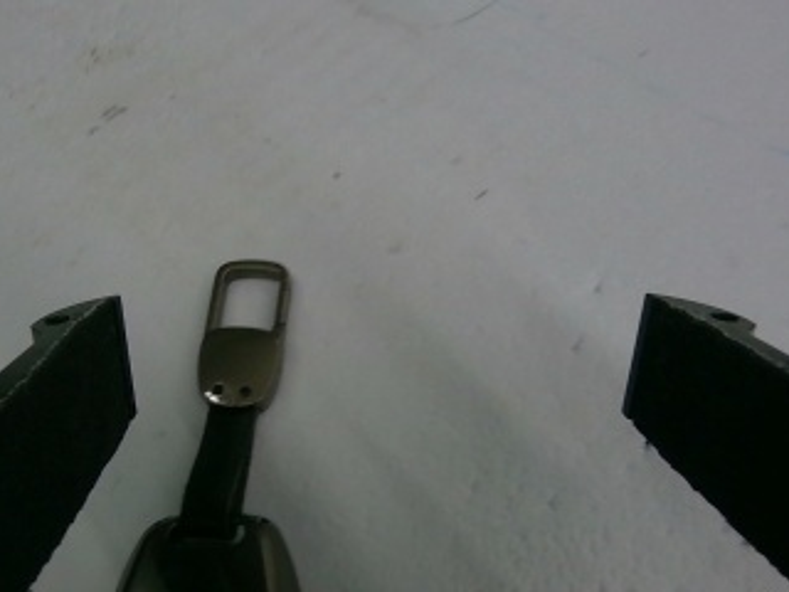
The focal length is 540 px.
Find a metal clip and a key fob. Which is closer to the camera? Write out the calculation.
Metal clip: at (242, 351), depth ≈ 13.6 cm
Key fob: at (181, 563), depth ≈ 10.9 cm
Compare the depths: 10.9 < 13.6
Answer: key fob
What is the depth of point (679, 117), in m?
0.172
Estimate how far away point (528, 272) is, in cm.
14.9
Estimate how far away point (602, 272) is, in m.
0.148
